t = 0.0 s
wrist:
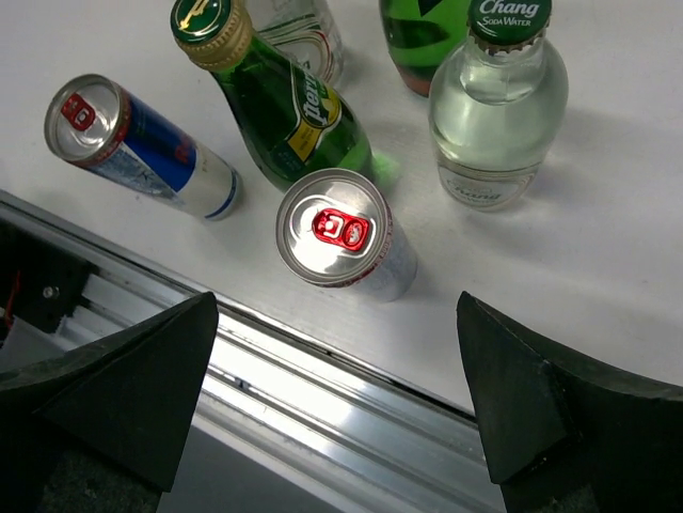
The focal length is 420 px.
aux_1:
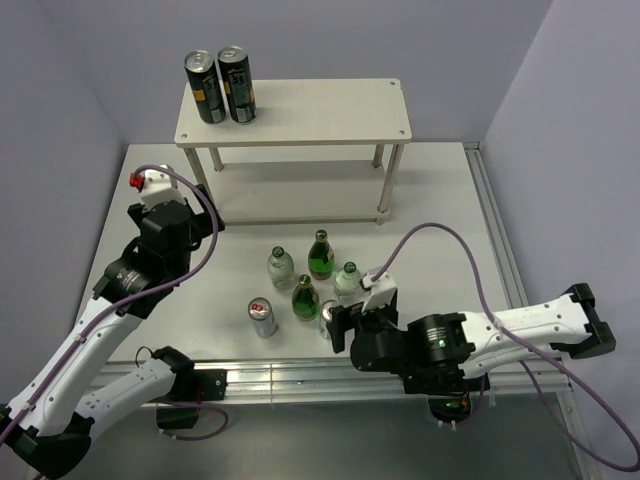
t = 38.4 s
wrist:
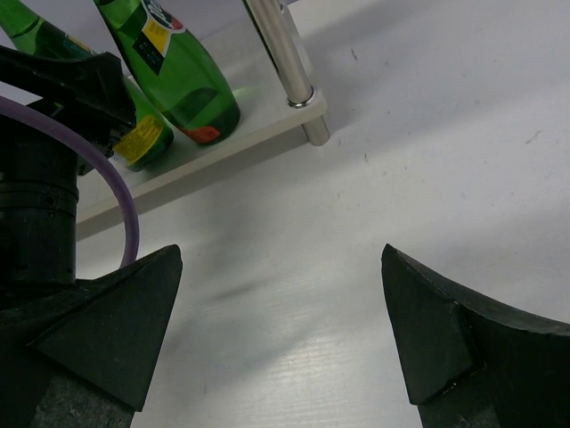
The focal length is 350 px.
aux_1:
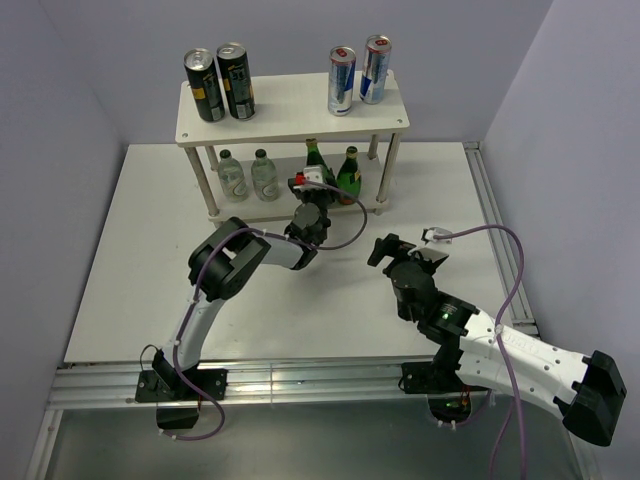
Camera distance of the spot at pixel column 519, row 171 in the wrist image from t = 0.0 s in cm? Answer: 21.0 cm.
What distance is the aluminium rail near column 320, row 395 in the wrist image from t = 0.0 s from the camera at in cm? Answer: 30.1 cm.
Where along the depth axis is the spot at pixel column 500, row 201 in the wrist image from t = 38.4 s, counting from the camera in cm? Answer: 29.4 cm.
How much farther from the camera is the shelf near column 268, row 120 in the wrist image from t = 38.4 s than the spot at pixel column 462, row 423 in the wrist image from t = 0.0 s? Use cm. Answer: 6.6 cm.
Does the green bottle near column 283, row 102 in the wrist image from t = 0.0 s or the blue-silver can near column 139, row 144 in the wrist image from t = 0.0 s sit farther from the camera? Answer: The blue-silver can.
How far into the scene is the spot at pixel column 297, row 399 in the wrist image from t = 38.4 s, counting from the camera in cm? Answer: 28.0 cm.
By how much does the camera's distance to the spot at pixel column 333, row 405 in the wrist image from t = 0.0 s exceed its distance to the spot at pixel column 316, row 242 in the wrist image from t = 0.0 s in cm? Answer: 11.5 cm.
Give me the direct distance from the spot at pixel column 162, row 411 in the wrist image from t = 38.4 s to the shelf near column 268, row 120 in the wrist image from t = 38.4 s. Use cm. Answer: 28.7 cm.
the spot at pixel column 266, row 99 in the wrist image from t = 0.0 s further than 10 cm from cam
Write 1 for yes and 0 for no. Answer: 1
